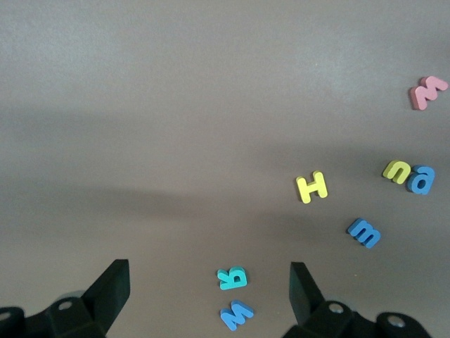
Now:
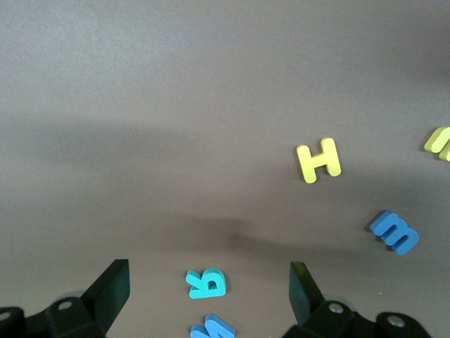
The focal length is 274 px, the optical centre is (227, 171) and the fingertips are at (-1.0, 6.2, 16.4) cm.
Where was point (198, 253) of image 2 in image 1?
[225, 256]
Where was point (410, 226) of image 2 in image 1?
[375, 228]
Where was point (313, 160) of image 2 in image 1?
[308, 187]
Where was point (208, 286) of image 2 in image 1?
[234, 279]
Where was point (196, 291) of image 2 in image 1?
[225, 284]
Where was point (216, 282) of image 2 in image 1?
[240, 277]
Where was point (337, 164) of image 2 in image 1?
[325, 189]
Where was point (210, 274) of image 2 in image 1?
[235, 271]
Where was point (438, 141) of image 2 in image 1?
[391, 170]
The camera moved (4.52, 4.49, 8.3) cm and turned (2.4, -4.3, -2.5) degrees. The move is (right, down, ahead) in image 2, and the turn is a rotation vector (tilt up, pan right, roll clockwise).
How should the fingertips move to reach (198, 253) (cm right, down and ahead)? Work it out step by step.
Match in image 1: (225, 256)
Lens distortion: small
With the camera's turn undone = (225, 256) rotated by (-2.4, 4.3, 2.5) degrees = (242, 269)
Shift in x = 242 - 198 = 44 px
Pixels from centre = 242 - 227 = 15 px
Depth = (focal length * move right - pixels from centre * move ahead) / shift = (274 * 4.52 - 15 * 8.3) / 44 = (1238.48 - 124.5) / 44 = 1113.98 / 44 = 25.3 cm
Right of the camera = (x - centre x) * depth / focal length = (198 - 227) * 25.3 / 274 = -2.7 cm
Down from the camera = (y - centre y) * depth / focal length = (253 - 171) * 25.3 / 274 = 7.6 cm
Offset = (right, down, depth) - fingertips = (-2.7, 7.6, 25.3) - (-1.0, 6.2, 16.4) = (-1.7, 1.4, 8.9) cm
Between the fingers? no
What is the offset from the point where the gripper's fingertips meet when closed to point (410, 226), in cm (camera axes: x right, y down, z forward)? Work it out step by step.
Match in image 1: (375, 228)
Lens distortion: small
With the camera's turn undone = (375, 228) rotated by (-2.4, 4.3, 2.5) degrees = (401, 250)
Shift in y = 250 - 226 = 24 px
Pixels from centre = 250 - 171 = 79 px
Depth = (focal length * move down - pixels from centre * move ahead) / shift = (274 * 4.49 - 79 * 8.3) / 24 = (1230.26 - 655.7) / 24 = 574.56 / 24 = 23.9 cm
Right of the camera ~ 16.3 cm
Down from the camera ~ 4.8 cm
Offset = (right, down, depth) - fingertips = (16.3, 4.8, 23.9) - (-1.0, 6.2, 16.4) = (17.3, -1.4, 7.5) cm
Between the fingers? no
